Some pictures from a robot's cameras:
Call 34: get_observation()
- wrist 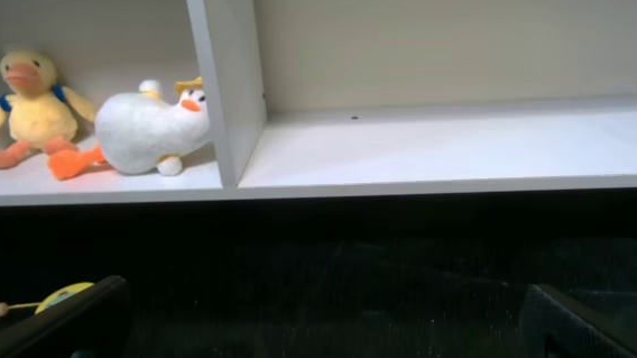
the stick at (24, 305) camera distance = 32.5 cm
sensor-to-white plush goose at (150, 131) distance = 32.4 cm
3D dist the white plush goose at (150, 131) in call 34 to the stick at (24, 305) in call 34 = 19.7 cm
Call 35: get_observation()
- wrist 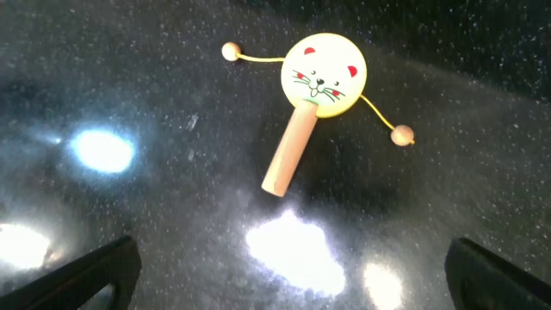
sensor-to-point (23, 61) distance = 22.9 cm
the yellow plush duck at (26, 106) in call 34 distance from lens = 39.3 cm
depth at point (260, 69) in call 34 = 44.2 cm
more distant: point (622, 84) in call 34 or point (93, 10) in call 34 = point (622, 84) in call 34
